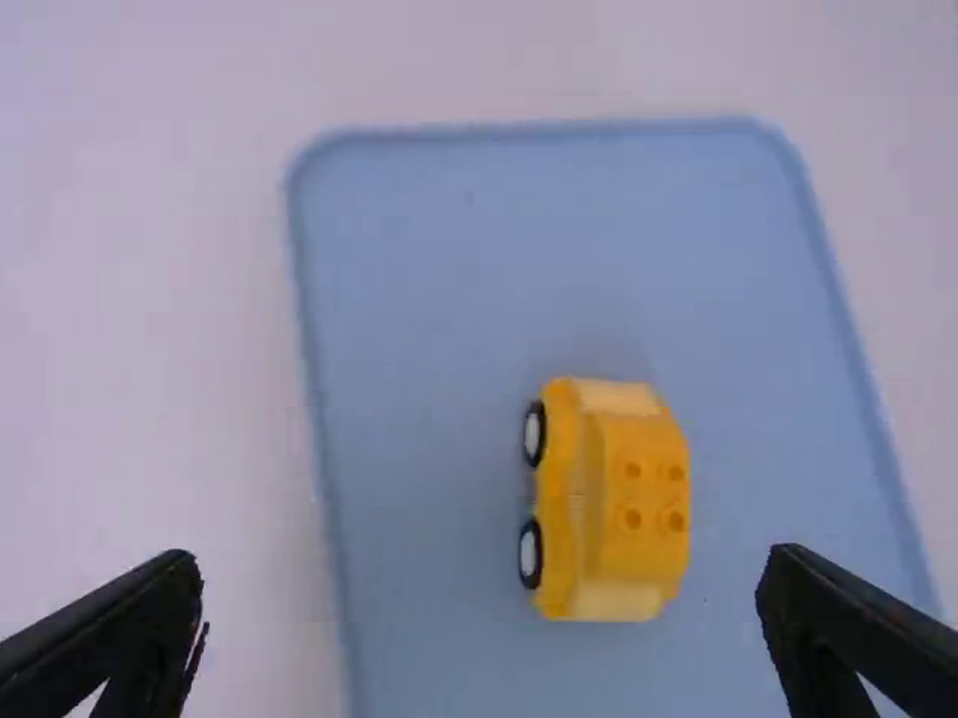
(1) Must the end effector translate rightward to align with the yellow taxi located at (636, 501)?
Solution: Yes.
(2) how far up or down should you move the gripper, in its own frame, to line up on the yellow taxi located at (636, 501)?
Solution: 0.057 m down.
